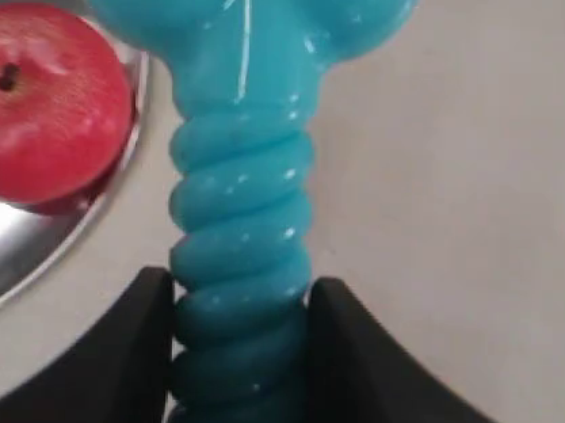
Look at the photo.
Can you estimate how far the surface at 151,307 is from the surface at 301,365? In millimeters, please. About 29 mm, straight-line.
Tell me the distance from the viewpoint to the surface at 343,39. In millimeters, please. About 111 mm from the camera.
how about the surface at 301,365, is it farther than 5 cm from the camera Yes.
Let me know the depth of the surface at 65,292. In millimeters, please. Looks like 304 mm.
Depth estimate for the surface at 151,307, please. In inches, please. Approximately 3.9 in.
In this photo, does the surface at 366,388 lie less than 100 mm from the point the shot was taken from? Yes.
